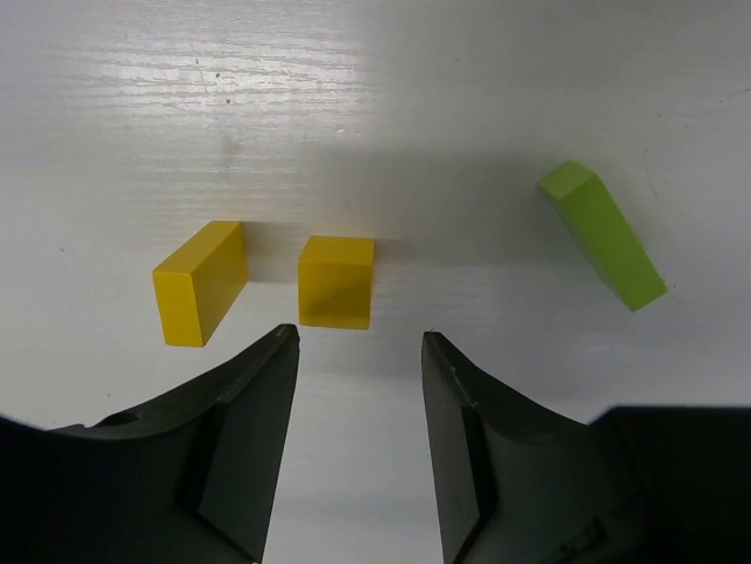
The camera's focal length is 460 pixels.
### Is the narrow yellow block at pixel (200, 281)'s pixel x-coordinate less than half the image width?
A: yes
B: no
A: yes

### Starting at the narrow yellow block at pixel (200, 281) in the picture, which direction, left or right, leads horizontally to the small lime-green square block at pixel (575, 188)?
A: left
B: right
B: right

